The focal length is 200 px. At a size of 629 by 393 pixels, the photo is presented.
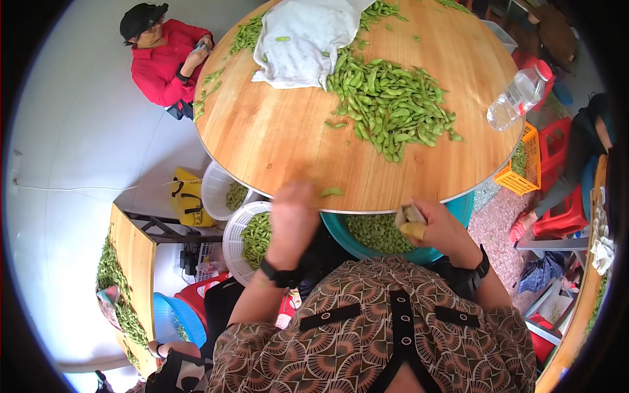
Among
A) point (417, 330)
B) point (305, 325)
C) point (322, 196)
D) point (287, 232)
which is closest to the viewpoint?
point (417, 330)

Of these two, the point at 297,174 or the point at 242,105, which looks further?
the point at 242,105

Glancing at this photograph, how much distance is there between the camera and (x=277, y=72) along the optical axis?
461 millimetres

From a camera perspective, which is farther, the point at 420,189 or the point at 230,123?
the point at 230,123

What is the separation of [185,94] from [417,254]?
1.122 meters

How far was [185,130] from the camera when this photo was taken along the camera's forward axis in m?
1.091

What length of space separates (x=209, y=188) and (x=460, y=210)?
4.169 ft

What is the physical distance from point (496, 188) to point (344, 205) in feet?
4.012

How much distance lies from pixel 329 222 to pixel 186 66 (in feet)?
2.825

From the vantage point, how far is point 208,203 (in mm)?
1121

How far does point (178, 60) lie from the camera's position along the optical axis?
2.055ft

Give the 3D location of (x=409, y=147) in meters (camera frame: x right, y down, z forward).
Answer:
(0.183, -0.086, 0.347)

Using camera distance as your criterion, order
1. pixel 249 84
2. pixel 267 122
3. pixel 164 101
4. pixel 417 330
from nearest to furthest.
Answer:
pixel 417 330 → pixel 267 122 → pixel 249 84 → pixel 164 101

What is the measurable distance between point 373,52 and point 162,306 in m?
1.303

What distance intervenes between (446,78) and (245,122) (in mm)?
520

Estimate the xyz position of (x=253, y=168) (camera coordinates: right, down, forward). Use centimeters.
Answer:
(-13.2, -5.3, 42.8)

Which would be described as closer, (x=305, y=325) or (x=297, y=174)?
(x=305, y=325)

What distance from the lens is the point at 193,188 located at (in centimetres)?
110.5

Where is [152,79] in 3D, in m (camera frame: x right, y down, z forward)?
(-0.755, -0.531, 0.603)

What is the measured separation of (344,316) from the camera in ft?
0.680

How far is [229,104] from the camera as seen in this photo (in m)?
0.501

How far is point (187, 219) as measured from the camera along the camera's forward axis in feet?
3.300

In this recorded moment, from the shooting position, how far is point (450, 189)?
0.312 m
